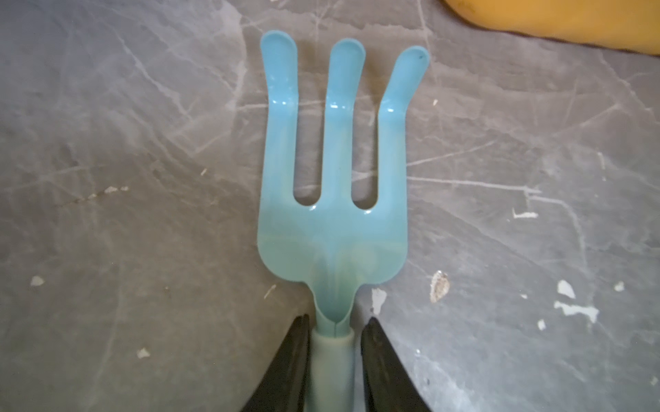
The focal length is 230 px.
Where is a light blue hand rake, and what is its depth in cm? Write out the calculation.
Position in the image: (331, 245)
Opposite edges: (258, 217), (407, 233)
Apparent size = √((407 - 258)² + (233 - 217)²) = 150 px
Real size ≈ 6.7 cm
Distance from the camera = focal length × real size / apparent size = 230 × 6.7 / 150 = 10.3 cm
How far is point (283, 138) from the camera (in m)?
0.106
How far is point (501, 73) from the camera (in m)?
0.123
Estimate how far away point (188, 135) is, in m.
0.104
